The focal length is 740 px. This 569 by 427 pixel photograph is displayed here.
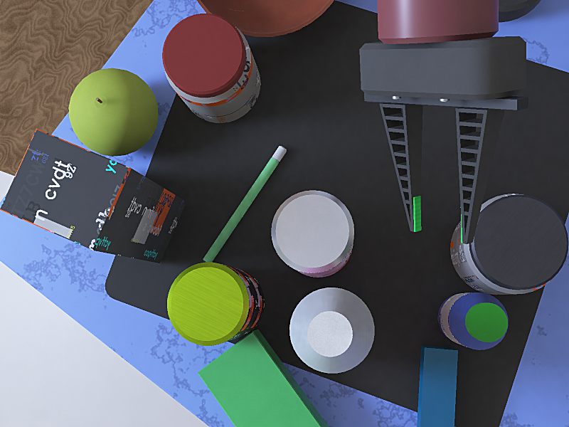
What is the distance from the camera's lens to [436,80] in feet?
1.248

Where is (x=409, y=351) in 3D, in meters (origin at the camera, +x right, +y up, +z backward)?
(0.116, -0.127, -0.688)

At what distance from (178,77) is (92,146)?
0.113m

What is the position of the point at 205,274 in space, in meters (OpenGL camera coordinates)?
(-0.063, -0.048, -0.589)

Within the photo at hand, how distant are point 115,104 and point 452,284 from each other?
1.145 feet

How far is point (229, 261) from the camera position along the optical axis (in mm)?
711

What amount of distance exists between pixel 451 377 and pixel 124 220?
0.316 metres

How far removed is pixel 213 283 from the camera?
0.587 metres

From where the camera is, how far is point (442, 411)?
0.652 meters

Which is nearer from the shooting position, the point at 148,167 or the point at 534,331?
the point at 534,331

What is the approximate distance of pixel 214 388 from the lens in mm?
656

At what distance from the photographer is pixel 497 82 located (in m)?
0.362

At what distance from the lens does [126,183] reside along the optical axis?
540mm

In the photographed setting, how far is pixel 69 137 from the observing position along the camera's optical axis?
0.739 meters

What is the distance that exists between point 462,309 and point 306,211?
14.7 centimetres

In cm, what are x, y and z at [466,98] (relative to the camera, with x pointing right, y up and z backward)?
(9.1, 5.7, -37.1)

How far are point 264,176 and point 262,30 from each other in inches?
5.48

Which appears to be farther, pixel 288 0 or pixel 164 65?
pixel 288 0

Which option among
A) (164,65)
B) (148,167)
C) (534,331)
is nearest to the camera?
(164,65)

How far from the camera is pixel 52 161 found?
0.538m

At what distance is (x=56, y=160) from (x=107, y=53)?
2.973 feet

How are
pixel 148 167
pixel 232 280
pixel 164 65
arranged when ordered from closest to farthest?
pixel 232 280
pixel 164 65
pixel 148 167
